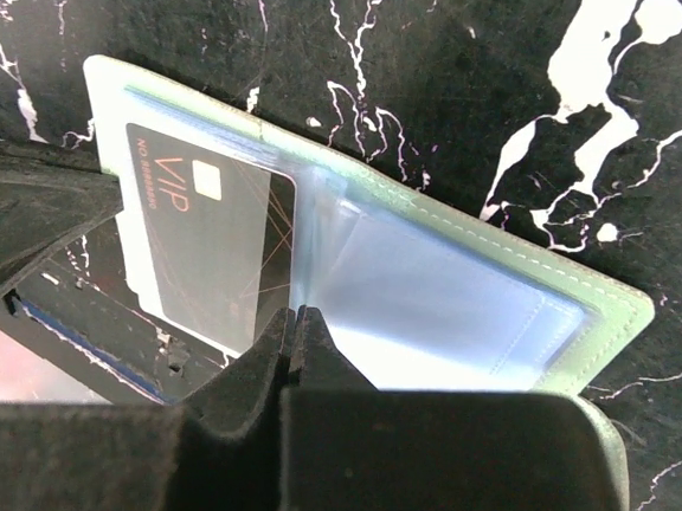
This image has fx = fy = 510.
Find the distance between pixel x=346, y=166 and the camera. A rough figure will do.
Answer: Its depth is about 13 centimetres.
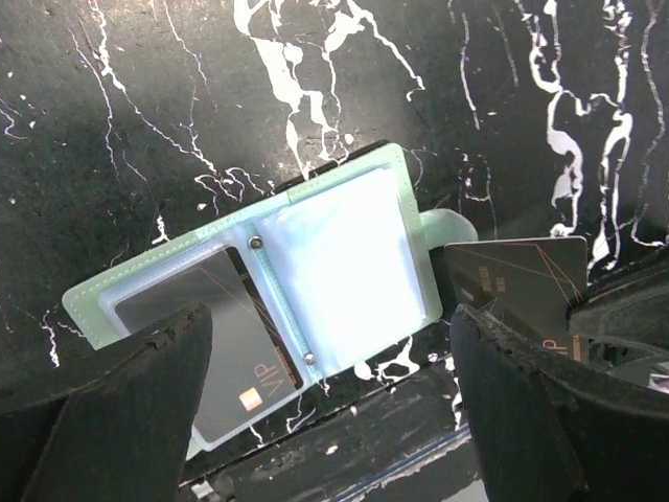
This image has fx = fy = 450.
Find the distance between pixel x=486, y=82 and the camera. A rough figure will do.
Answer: Its depth is about 22 centimetres.
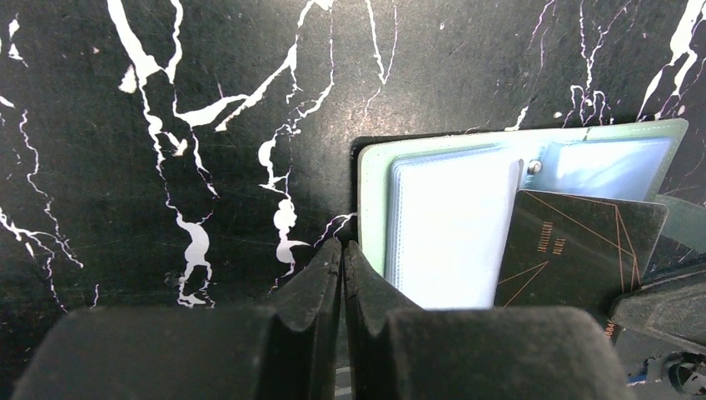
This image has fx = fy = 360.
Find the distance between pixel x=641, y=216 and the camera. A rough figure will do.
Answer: Its depth is about 14 centimetres.
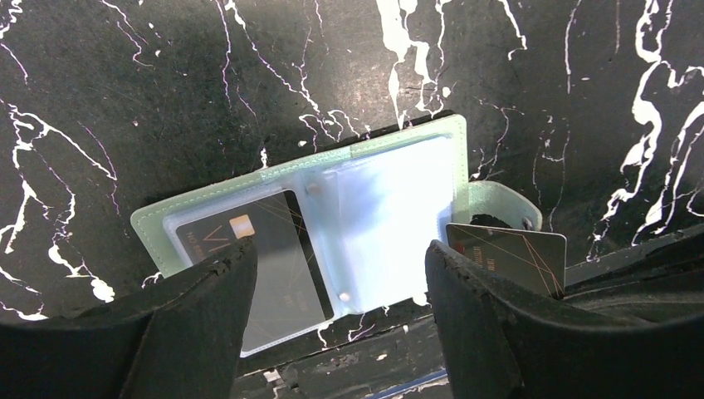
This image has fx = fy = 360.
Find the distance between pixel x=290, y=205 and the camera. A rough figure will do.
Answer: Its depth is about 17 centimetres.
